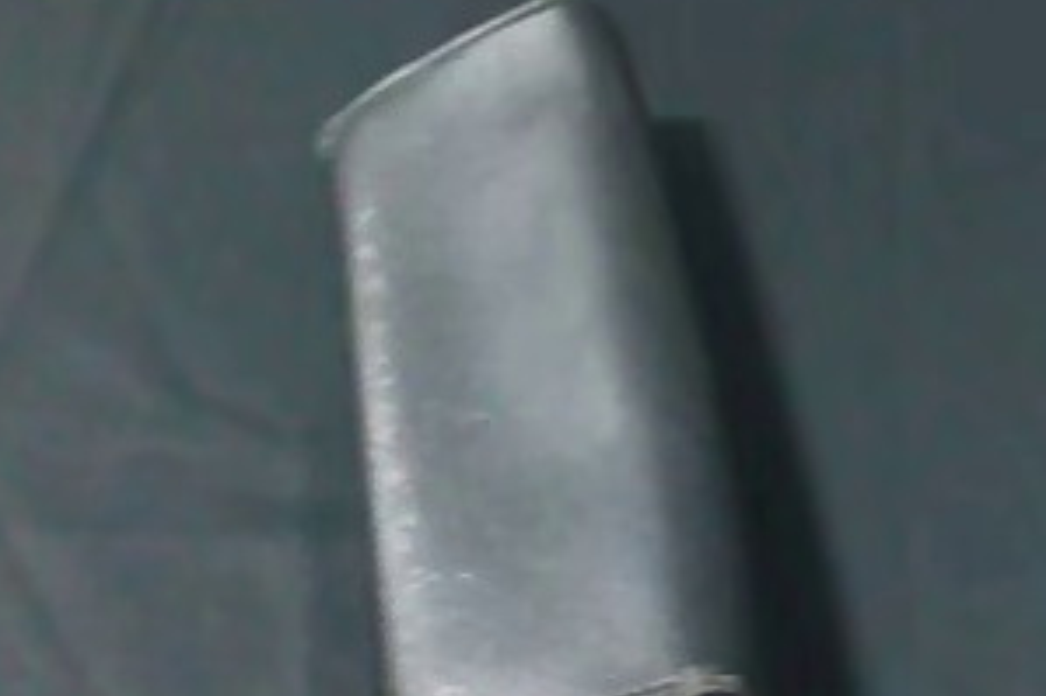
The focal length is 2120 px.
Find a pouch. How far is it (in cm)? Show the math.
Location: (540, 393)
Opposite edges: (357, 403), (708, 366)
Size in pixels = sqrt((708 - 357)^2 + (403 - 366)^2) = 353 px
Physical size: about 7.0 cm
Distance from the camera = focal length * physical size / size in pixels = 2120 * 7.0 / 353 = 42.0 cm
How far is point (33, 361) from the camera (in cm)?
45.9
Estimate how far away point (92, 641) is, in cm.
41.2
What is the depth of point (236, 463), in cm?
43.6
